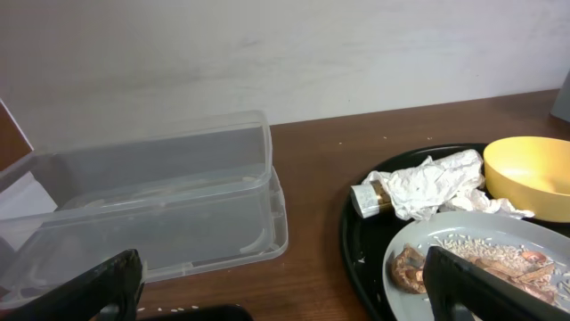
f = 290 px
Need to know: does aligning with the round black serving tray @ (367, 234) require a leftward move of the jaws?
No
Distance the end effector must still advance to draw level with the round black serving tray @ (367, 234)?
Estimated 0.18 m.
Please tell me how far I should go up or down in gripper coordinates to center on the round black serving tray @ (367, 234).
Go 0.14 m down.
